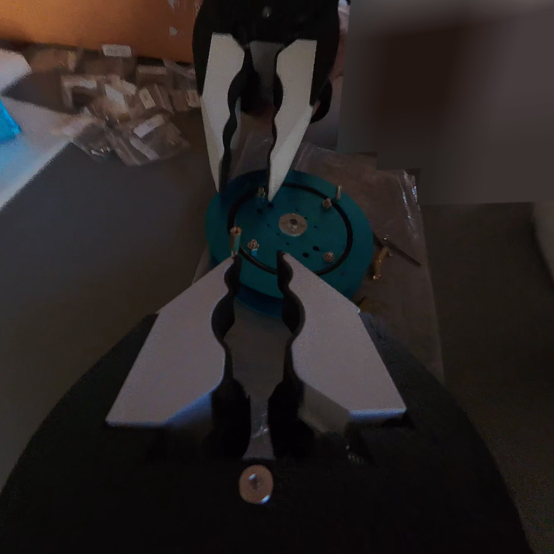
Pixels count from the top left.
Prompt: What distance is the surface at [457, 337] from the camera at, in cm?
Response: ~20.9cm

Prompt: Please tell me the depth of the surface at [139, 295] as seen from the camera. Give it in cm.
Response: ~18.6cm

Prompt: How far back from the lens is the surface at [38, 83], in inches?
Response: ~11.3in

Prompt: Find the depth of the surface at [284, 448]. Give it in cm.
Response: ~15.1cm

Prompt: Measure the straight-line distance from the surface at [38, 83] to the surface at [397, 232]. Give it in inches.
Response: ~15.2in

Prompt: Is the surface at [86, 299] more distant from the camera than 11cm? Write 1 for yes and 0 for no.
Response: 1

